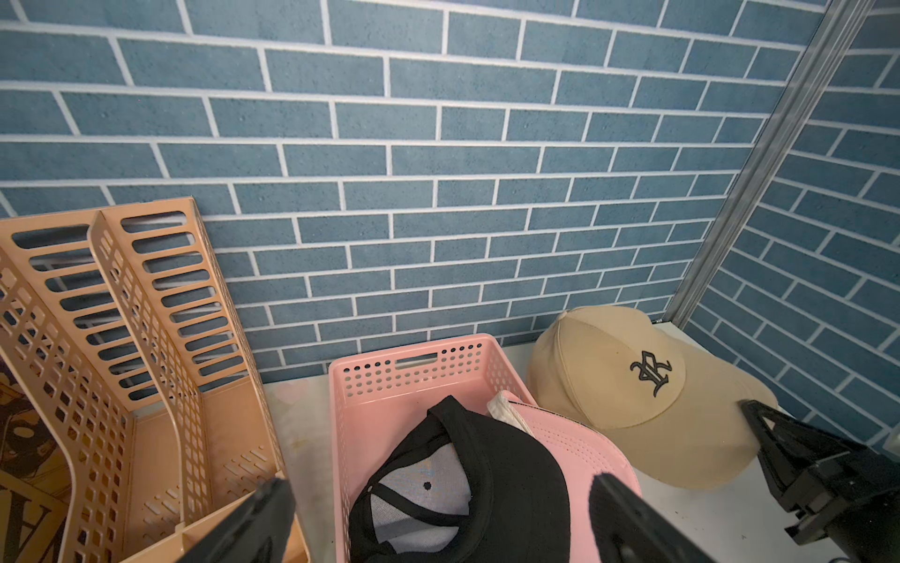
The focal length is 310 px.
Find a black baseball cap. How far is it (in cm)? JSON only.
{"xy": [426, 501], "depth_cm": 36.0}
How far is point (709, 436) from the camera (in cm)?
33.2
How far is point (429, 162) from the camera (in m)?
0.413
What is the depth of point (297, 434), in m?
0.446
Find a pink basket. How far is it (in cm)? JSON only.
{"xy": [392, 384], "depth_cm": 49.0}
